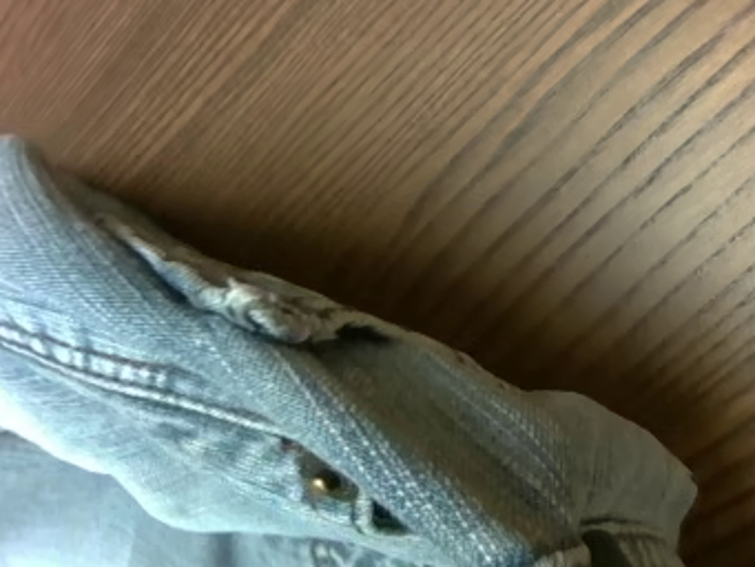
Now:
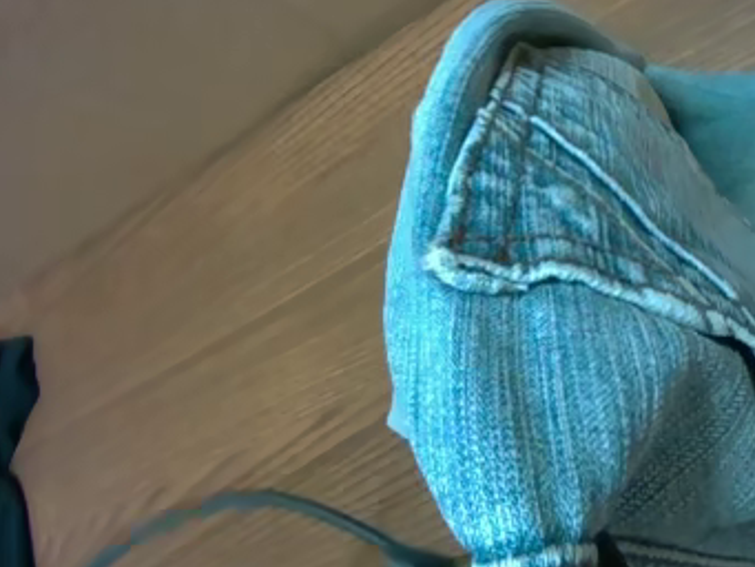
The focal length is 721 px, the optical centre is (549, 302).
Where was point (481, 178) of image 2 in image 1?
moved
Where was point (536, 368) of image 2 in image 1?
moved
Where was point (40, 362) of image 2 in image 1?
out of view
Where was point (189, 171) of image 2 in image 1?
out of view
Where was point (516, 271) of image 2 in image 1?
moved
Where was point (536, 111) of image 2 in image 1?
moved
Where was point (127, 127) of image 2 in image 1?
out of view
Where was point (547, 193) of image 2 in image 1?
moved
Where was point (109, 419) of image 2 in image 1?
out of view
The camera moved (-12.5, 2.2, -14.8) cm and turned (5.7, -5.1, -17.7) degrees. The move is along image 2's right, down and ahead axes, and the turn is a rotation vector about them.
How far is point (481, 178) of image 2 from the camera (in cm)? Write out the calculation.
Match in image 1: it moved, so can't triangulate
Depth ≈ 10.5 cm
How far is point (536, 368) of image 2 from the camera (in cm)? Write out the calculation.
Match in image 1: it moved, so can't triangulate
Depth ≈ 8.8 cm
